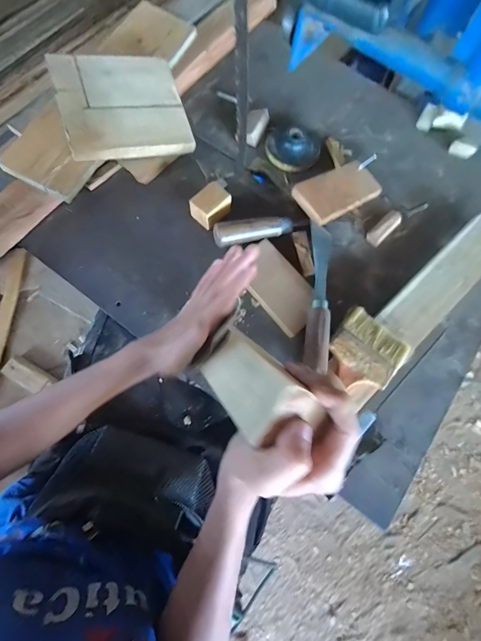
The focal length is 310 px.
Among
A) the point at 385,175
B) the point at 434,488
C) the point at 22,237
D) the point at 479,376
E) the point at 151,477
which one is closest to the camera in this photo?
the point at 151,477

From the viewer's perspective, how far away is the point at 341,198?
1.563 ft

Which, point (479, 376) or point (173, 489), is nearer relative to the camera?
point (173, 489)

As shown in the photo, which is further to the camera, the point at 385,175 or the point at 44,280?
the point at 44,280

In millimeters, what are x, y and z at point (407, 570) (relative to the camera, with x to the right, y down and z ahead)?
(548, 822, 1015)

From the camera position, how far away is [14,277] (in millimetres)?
1184

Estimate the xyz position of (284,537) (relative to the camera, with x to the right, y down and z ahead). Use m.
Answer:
(0.143, 0.715, 1.014)

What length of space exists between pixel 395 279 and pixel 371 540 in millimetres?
1005

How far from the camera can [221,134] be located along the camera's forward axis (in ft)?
1.74

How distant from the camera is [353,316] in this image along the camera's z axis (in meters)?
0.41

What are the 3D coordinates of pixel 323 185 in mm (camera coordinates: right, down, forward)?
(130, -211, 482)

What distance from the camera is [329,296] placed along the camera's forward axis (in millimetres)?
455

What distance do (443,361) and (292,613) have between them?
3.311 ft

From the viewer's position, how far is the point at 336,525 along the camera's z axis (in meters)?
1.05

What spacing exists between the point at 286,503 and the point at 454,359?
85.1cm

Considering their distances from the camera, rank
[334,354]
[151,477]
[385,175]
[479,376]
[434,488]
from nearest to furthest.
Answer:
[151,477], [334,354], [385,175], [434,488], [479,376]

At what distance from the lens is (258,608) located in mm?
944

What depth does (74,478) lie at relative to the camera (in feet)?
1.05

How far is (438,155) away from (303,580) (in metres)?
1.22

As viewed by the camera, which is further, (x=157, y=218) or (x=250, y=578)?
(x=250, y=578)

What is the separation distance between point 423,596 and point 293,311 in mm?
1202

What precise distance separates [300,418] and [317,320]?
22.1 cm

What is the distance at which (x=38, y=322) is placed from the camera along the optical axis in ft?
3.91
